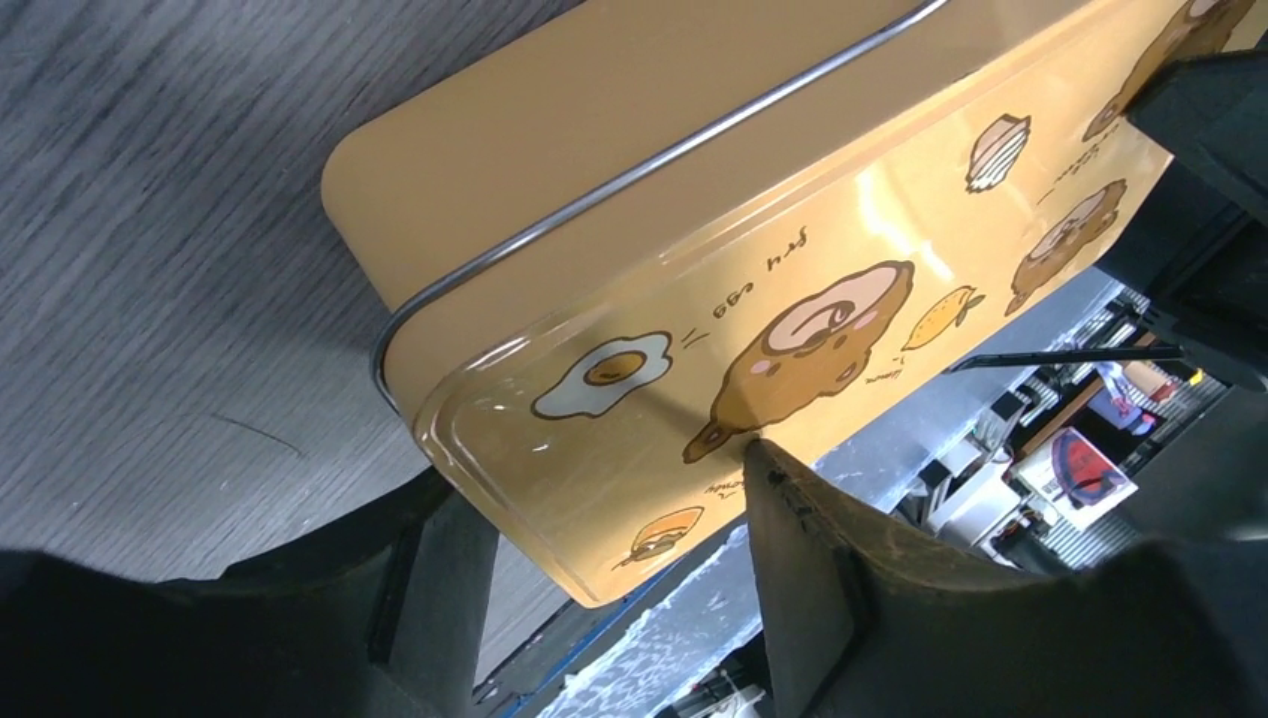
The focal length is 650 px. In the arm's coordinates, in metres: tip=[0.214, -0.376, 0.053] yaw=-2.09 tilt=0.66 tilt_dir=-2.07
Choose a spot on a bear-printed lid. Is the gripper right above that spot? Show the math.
Bear-printed lid: pixel (778, 269)
Going straight down, the gripper lands at: (623, 440)
Offset right in the image ≈ 0.013 m
Offset up in the image ≈ 0.059 m
Image right, in the arm's axes = (cos(yaw), sin(yaw)) = (cos(-2.09), sin(-2.09)) = (-0.496, -0.868)
Image up, in the arm's axes = (-sin(yaw), cos(yaw)) = (0.868, -0.496)
Move = offset right · image right + offset up · image up = 0.013 · (-0.496, -0.868) + 0.059 · (0.868, -0.496) = (0.045, -0.041) m
Target = tip + move = (0.214, -0.376) + (0.045, -0.041) = (0.259, -0.417) m
Length of the move = √(0.045² + (-0.041)²) = 0.061 m
Lined up (within 0.02 m)? 0.061 ≥ 0.02, so no
